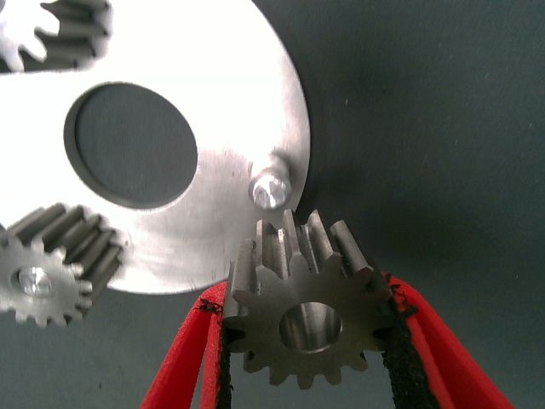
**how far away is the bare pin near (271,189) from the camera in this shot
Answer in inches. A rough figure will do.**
4

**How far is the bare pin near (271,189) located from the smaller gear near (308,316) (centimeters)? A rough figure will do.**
4

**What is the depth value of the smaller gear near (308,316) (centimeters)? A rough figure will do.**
9

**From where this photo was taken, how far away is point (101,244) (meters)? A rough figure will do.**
0.13

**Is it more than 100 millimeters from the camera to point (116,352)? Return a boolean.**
true

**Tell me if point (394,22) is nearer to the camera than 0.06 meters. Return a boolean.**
false

